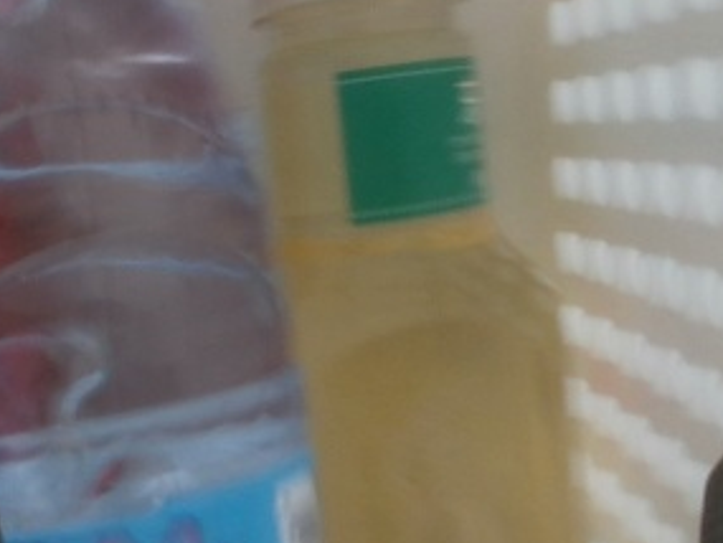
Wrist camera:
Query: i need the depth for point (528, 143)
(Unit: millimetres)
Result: Approximately 241 millimetres.
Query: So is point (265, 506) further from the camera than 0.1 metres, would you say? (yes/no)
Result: yes
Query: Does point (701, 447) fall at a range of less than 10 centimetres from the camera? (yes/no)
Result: no
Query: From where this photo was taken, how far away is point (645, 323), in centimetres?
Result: 24.4 centimetres, roughly.
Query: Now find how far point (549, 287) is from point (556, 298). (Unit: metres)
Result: It's about 0.003 metres.
